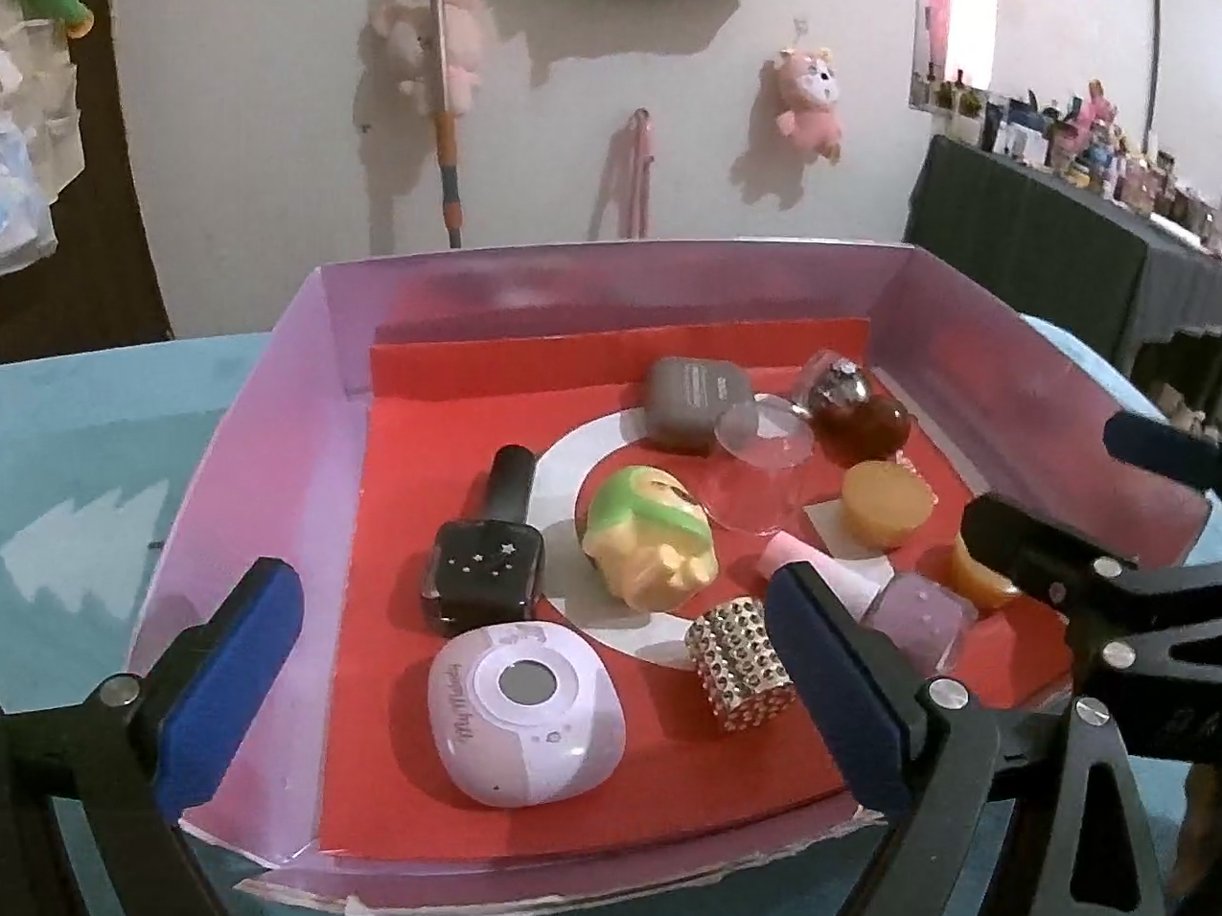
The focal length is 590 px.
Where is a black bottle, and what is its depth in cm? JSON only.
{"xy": [488, 557], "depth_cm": 17.3}
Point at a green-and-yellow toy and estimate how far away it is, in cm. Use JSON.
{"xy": [646, 538], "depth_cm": 16.2}
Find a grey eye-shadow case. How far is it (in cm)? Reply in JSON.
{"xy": [694, 400], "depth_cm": 24.0}
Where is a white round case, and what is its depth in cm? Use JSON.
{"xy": [526, 710], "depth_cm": 12.2}
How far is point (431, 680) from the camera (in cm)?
13.6
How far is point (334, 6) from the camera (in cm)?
88.0
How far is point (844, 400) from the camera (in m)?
0.233
